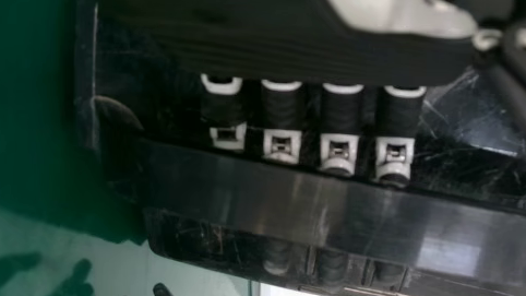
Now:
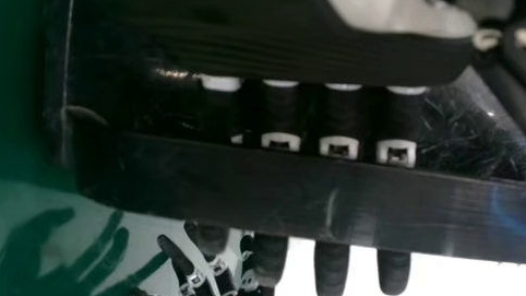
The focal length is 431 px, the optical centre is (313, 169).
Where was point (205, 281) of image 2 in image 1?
out of view
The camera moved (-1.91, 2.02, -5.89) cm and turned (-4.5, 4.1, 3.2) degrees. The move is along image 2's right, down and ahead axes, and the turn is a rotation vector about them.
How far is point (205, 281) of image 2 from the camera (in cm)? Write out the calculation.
Match in image 1: out of view, so can't triangulate
Depth: about 31.4 cm
